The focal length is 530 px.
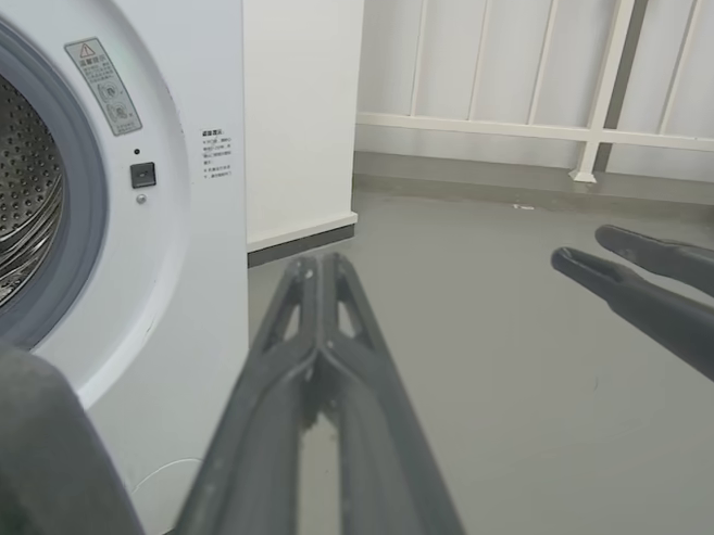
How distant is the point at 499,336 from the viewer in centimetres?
111.1

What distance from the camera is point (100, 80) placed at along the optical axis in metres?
0.412

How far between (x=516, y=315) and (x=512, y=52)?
38.57 inches

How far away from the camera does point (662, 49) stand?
1.644 meters

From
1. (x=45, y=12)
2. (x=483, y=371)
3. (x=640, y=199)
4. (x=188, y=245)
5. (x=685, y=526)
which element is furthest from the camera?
(x=640, y=199)

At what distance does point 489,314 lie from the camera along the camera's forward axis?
1182 mm

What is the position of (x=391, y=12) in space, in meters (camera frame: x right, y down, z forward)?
(0.116, -0.857, 1.754)

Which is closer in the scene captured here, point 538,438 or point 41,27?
point 41,27

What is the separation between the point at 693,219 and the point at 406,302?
1076 millimetres

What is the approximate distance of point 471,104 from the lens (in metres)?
1.842

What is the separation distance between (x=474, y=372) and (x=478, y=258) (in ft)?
1.517

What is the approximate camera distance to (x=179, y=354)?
554mm

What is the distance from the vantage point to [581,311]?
47.28 inches

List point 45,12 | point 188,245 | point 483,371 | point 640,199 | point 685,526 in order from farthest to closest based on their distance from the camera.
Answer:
1. point 640,199
2. point 483,371
3. point 685,526
4. point 188,245
5. point 45,12

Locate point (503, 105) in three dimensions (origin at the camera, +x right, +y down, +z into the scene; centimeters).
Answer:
(49.8, -55.2, 182.1)

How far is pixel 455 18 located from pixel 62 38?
61.76 inches

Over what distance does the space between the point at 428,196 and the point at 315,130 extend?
60.3 centimetres

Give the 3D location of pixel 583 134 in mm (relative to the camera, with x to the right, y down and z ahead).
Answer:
(752, -447, 1796)

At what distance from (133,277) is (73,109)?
16.7 cm

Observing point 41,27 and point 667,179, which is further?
point 667,179

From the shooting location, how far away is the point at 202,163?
0.479m

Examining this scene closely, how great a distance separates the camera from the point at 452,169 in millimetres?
1941

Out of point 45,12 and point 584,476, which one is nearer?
point 45,12
